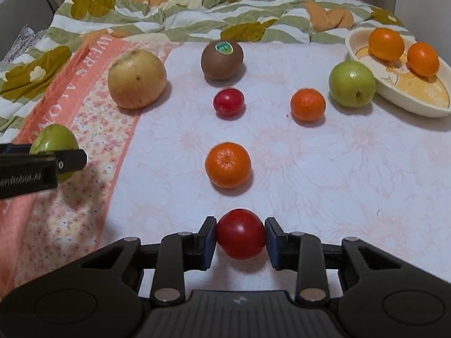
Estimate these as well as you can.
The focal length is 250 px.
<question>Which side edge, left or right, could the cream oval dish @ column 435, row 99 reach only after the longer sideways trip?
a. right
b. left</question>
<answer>b. left</answer>
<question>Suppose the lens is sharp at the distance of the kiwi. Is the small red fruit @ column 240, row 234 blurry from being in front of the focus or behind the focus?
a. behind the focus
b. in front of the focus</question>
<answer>b. in front of the focus</answer>
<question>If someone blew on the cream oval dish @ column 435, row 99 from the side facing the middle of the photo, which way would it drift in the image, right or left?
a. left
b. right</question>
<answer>b. right</answer>
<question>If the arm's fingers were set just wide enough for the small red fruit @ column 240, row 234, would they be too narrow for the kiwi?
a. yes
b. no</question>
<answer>a. yes</answer>
